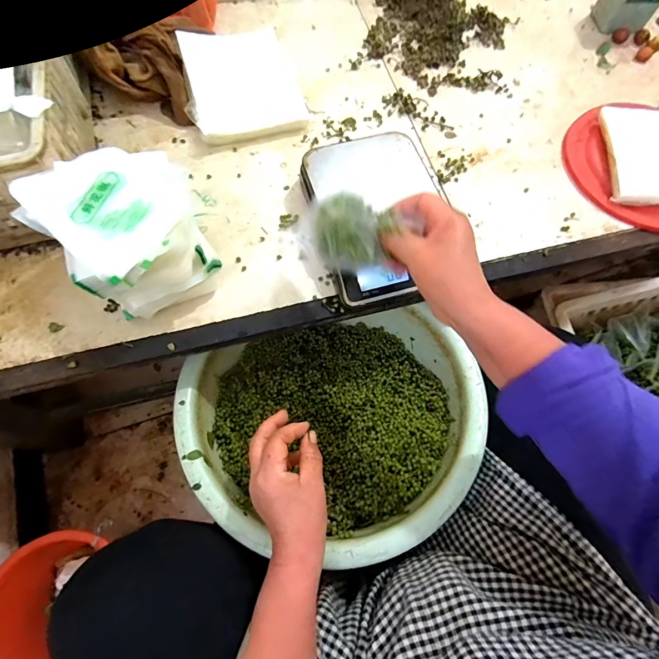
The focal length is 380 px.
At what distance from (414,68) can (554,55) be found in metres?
0.25

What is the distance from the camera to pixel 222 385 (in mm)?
549

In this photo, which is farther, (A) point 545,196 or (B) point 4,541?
(B) point 4,541

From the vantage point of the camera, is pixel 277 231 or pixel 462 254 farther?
pixel 277 231

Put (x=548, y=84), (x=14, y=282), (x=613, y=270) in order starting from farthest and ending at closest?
(x=613, y=270), (x=548, y=84), (x=14, y=282)

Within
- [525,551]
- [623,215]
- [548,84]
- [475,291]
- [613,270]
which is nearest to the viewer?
[475,291]

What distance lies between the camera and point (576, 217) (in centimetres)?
51.4

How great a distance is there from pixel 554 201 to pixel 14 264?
709mm

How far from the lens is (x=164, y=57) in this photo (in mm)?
531

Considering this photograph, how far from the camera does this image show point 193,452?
17.56 inches

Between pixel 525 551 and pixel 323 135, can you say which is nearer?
pixel 525 551

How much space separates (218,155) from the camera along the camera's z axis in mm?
545

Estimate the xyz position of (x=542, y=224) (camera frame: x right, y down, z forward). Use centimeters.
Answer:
(28.6, -14.2, 51.3)

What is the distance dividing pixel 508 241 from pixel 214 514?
0.49m

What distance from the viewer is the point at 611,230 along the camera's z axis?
0.52 meters

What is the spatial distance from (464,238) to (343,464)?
31.7 centimetres

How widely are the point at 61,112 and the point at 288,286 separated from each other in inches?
13.88

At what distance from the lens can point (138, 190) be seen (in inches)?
14.96

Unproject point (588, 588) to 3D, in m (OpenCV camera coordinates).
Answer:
(0.249, 0.249, 0.366)

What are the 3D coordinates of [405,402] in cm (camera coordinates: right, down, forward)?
(10.6, 10.1, 53.1)

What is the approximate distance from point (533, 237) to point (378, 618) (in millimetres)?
478

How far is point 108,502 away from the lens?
0.79 meters

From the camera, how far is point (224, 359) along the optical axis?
56.0cm
